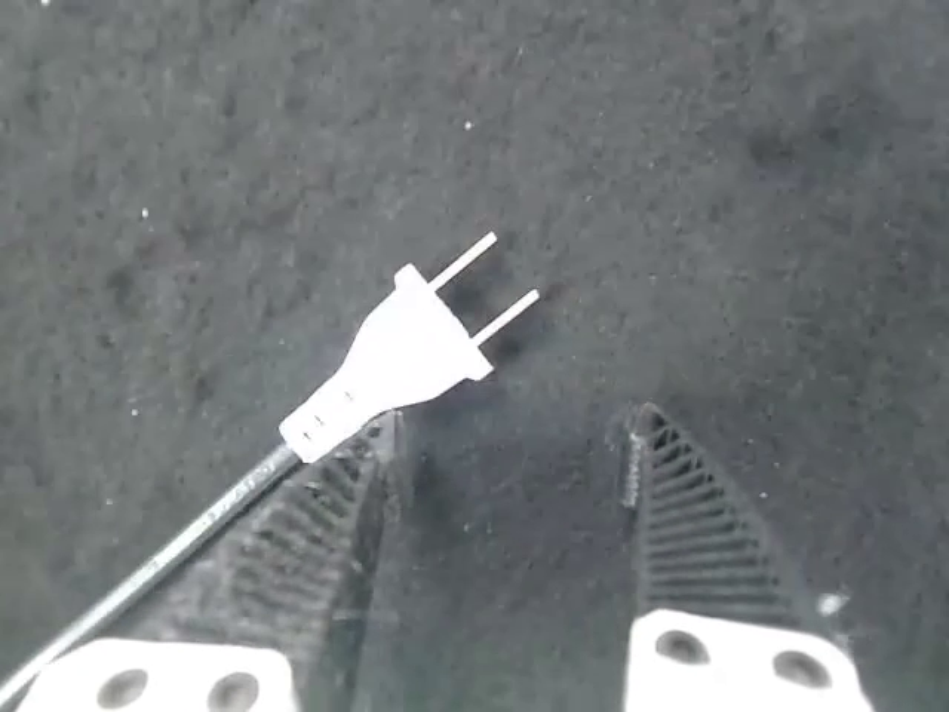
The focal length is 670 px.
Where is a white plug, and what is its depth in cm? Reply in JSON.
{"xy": [412, 352], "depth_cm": 12.7}
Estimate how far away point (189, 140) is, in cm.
13.1
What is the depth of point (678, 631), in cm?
7.7
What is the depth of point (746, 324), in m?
0.134
